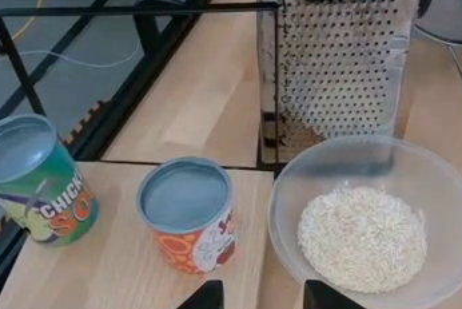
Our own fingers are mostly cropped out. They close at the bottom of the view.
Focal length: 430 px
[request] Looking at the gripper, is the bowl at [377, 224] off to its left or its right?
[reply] Right.
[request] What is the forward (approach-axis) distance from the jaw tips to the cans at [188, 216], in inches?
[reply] Something like 7.0 in.
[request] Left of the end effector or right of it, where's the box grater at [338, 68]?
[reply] Going by the photo, right.
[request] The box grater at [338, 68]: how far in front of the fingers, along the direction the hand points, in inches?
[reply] About 9.8 in, forward only.
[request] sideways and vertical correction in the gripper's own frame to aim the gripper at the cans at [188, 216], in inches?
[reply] Aligning the claw with the cans at [188, 216] in the gripper's frame takes 1.3 in left and 1.6 in down.
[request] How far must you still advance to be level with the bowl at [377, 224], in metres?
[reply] The bowl at [377, 224]: 0.243 m.
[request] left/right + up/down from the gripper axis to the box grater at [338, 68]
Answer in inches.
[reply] Move the gripper 3.0 in right and 2.0 in up.
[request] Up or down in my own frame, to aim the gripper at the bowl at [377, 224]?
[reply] To aim directly at the bowl at [377, 224], the end effector must shift, in its own frame, down.
